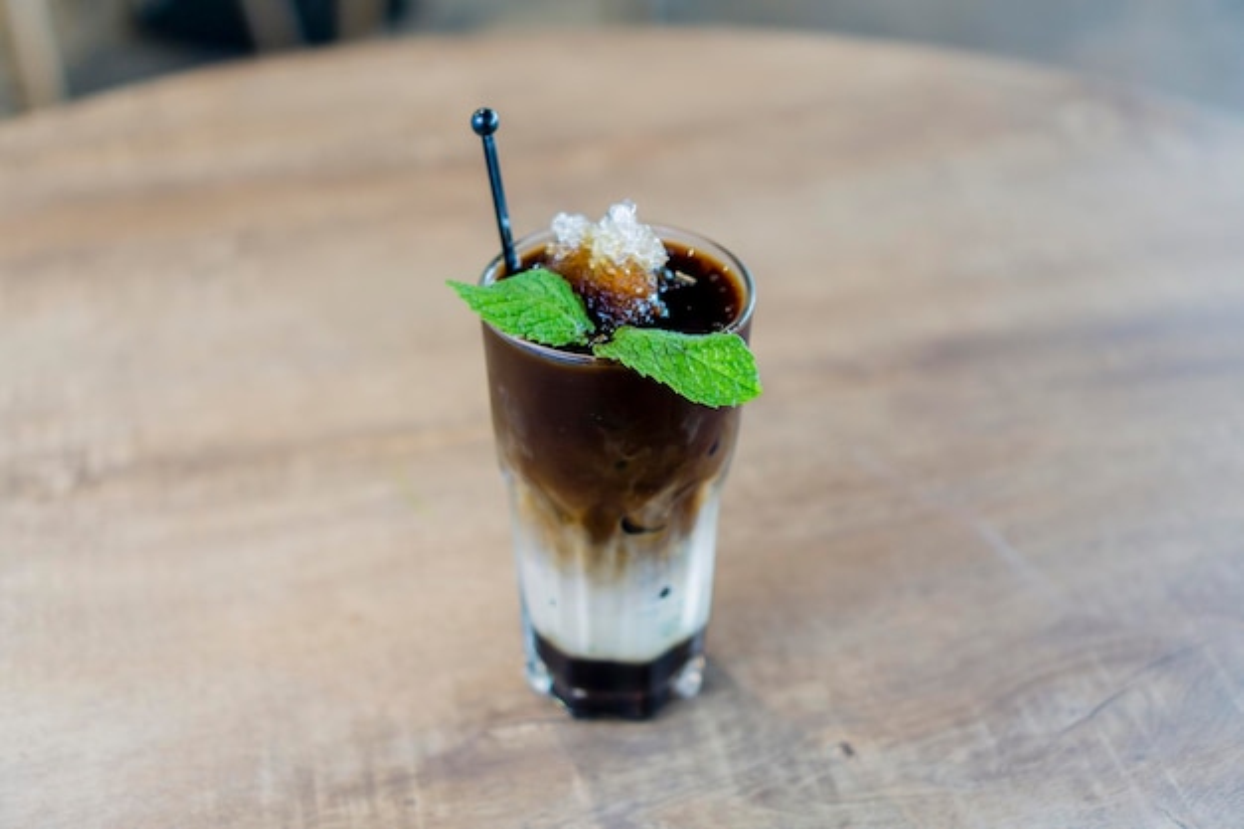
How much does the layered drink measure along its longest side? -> 15.6 centimeters or so.
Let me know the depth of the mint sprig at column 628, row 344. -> It's about 51.3 centimeters away.
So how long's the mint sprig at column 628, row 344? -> Maybe 9.2 centimeters.
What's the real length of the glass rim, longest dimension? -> Probably 8.4 centimeters.
